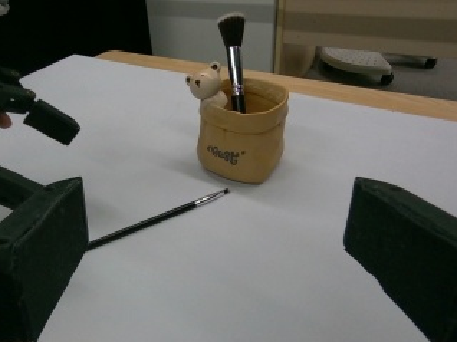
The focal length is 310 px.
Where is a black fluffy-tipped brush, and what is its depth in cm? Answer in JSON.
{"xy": [232, 22], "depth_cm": 28.5}
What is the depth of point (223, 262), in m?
0.23
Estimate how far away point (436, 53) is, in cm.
117.5
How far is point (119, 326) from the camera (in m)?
0.20
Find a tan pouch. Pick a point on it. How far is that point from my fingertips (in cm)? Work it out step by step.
Where the fingertips would meet: pixel (212, 190), depth ~ 11.2 cm
Tan pouch: pixel (240, 145), depth ~ 26.8 cm
Ahead = object depth - fingertip depth = 26.8 - 11.2 = 15.6 cm
Right of the fingertips ~ 3.7 cm
Down from the fingertips ~ -2.9 cm
Total distance = sqrt(ahead**2 + right**2 + down**2) = sqrt(15.6**2 + 3.7**2 + (-2.9)**2) = 16.3 cm
